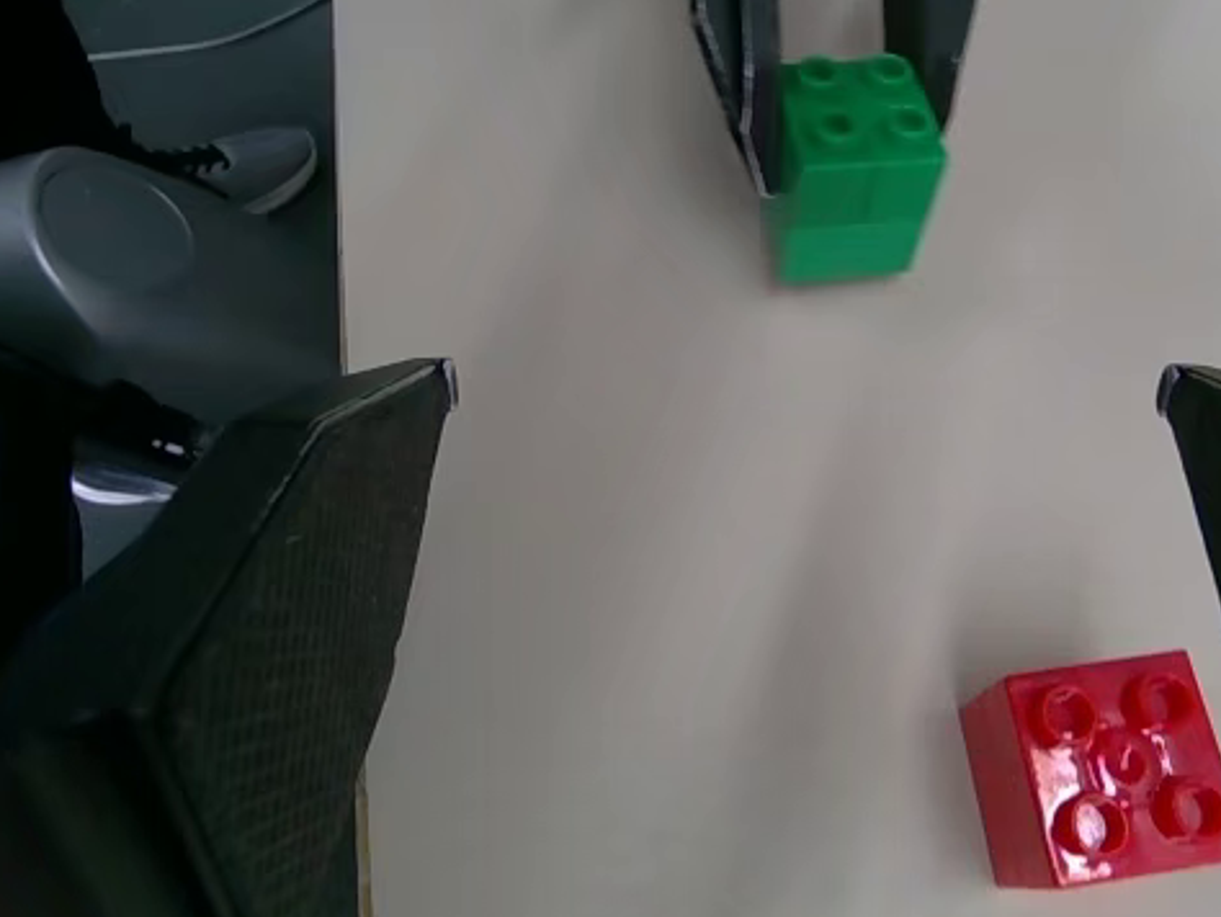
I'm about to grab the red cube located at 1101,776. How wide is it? Approximately 4.0 cm.
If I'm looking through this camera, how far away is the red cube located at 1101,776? Approximately 16.1 cm.
